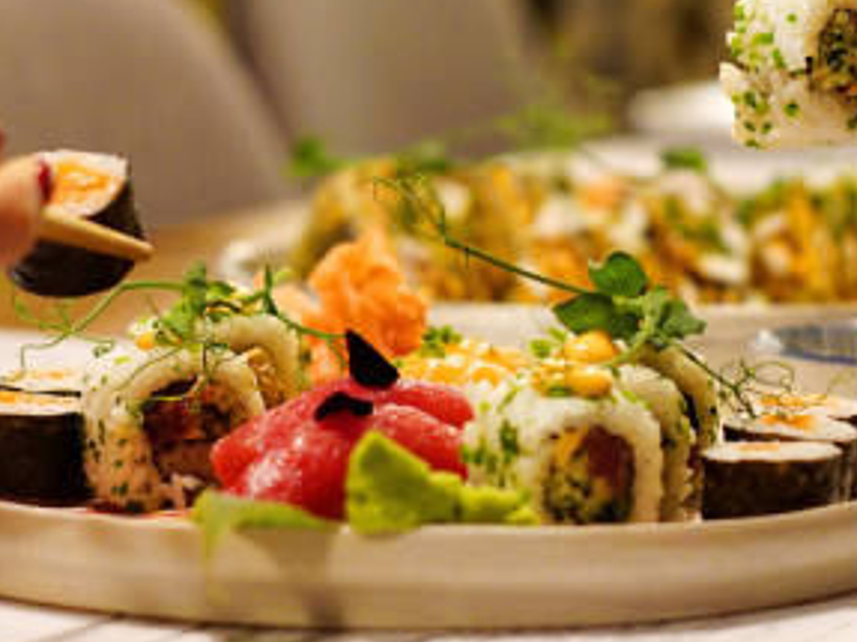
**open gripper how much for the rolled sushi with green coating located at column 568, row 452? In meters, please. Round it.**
0.05 m

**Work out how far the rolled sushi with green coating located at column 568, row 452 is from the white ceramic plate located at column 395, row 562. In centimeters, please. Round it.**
5 cm

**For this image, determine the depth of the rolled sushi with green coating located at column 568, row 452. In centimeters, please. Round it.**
77 cm

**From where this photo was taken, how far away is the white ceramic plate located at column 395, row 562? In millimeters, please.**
753 mm

